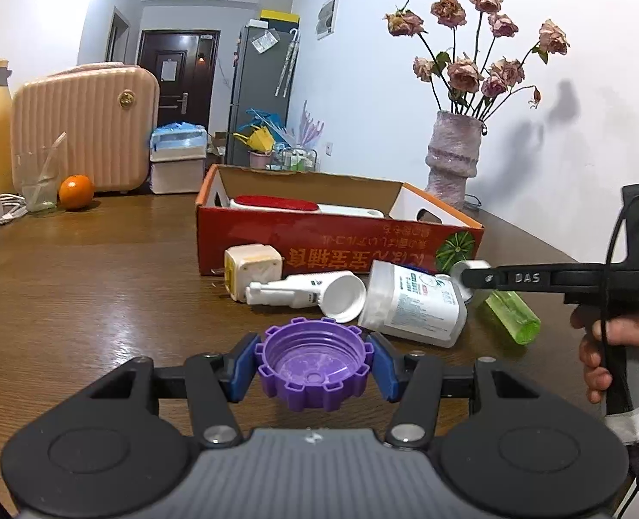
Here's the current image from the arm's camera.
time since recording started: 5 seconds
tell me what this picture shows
a gripper's view of a brown table with a red cardboard box, some small bottles and containers, and a vase of dried-looking flowers.
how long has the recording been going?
5 seconds
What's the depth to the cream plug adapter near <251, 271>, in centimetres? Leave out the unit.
25.9
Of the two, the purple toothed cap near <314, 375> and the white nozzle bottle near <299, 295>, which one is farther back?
white nozzle bottle
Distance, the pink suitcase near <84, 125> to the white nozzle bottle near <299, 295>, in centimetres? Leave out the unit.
49.3
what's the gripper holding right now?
a purple toothed cap
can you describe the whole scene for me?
a black gripper with blue tips is over a brown wooden table, in front of a red box with a few small containers and a plug adapter beside it. a ridged vase of pinkish flowers, a peach-pink suitcase and an orange fruit sit further back, with a dark door and a grey fridge behind them. on the right, a hand is holding another black device.
